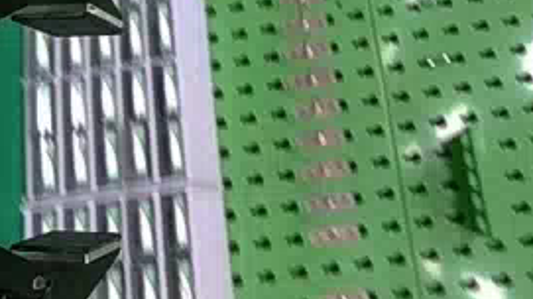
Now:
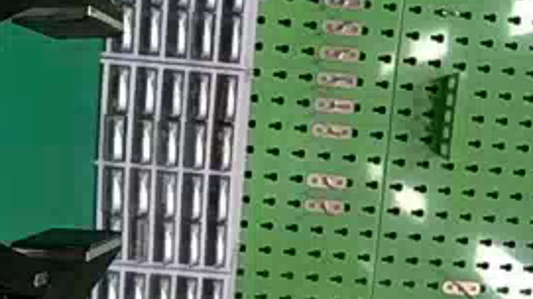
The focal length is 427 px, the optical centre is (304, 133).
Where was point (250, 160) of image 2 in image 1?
[240, 295]
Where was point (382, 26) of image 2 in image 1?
[362, 95]
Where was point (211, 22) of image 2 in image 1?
[143, 134]
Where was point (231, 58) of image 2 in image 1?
[173, 170]
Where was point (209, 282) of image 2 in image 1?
out of view
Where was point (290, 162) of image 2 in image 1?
[290, 287]
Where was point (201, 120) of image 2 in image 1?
[148, 259]
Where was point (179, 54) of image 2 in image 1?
[112, 180]
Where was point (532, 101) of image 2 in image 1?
out of view
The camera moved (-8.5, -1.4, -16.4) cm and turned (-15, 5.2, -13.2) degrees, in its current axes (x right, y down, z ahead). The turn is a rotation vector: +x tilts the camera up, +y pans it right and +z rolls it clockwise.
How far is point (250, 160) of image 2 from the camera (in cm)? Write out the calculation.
In image 1: (240, 295)
Lens distortion: small
Corrected for the turn = (240, 295) rotated by (15, -5.2, 13.2) degrees = (183, 157)
Parallax in x = 183 − 250 = -67 px
Pixels from centre = 183 − 304 = -121 px
Depth = (focal length × move right − pixels from centre × move ahead) / parallax = (427 × (-8.5) − (-121) × (-16.4)) / (-67) = (-3629.5 − 1984.4) / (-67) = -5613.9 / (-67) = 83.8 cm
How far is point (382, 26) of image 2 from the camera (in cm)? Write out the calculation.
In image 1: (362, 95)
Lens distortion: small
Corrected for the turn = (362, 95) rotated by (15, -5.2, 13.2) degrees = (346, -10)
Parallax in x = 346 − 382 = -36 px
Pixels from centre = 346 − 304 = 42 px
Depth = (focal length × move right − pixels from centre × move ahead) / parallax = (427 × (-8.5) − 42 × (-16.4)) / (-36) = (-3629.5 − (-688.8)) / (-36) = -2940.7 / (-36) = 81.7 cm
